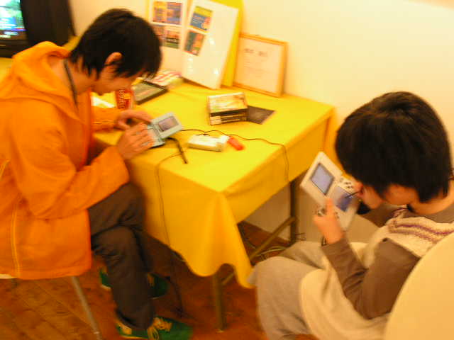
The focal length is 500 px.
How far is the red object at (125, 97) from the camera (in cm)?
179.6
